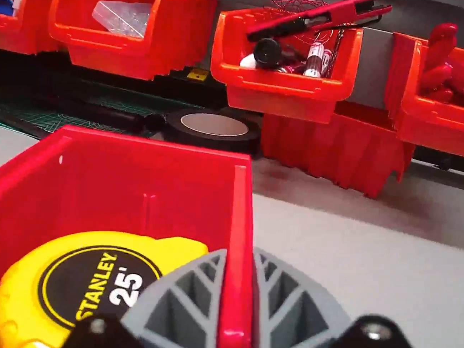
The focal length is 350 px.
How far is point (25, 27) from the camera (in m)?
0.301
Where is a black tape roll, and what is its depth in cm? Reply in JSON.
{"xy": [201, 128], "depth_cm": 38.3}
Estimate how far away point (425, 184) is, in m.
0.402
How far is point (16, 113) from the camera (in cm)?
40.0
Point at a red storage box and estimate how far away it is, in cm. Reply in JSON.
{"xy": [81, 180], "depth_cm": 18.9}
